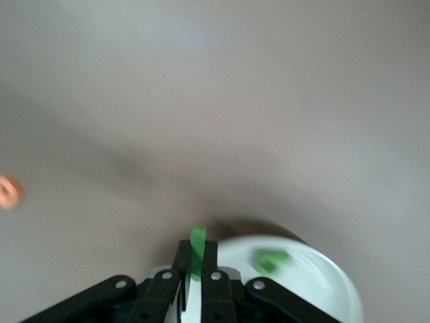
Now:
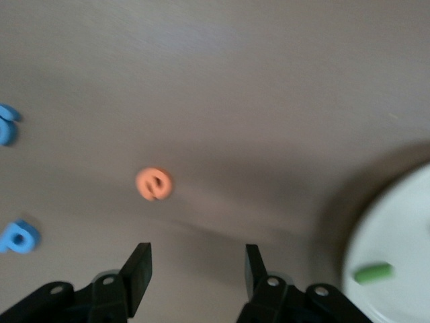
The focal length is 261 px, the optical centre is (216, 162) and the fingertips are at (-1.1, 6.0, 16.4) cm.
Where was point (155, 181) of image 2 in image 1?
[2, 189]
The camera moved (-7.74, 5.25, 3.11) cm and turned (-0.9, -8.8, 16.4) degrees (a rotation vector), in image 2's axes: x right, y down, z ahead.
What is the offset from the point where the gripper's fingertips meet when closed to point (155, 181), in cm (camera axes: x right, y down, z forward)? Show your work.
In image 1: (2, 189)
Lens distortion: small
Corrected for the turn = (2, 189) rotated by (0.9, 8.8, -16.4) degrees = (76, 230)
Disparity in x = 76 - 155 = -79 px
Pixels from centre = 76 - 216 = -140 px
Depth = (focal length * move right - pixels from centre * move ahead) / disparity = (261 * (-7.74) - (-140) * 3.11) / (-79) = (-2020.14 - (-435.4)) / (-79) = -1584.74 / (-79) = 20.1 cm
Right of the camera = (x - centre x) * depth / focal length = (155 - 216) * 20.1 / 261 = -4.7 cm
Down from the camera = (y - centre y) * depth / focal length = (181 - 162) * 20.1 / 261 = 1.5 cm
Offset = (right, down, depth) - fingertips = (-4.7, 1.5, 20.1) - (-1.1, 6.0, 16.4) = (-3.6, -4.5, 3.7) cm
Between the fingers? no
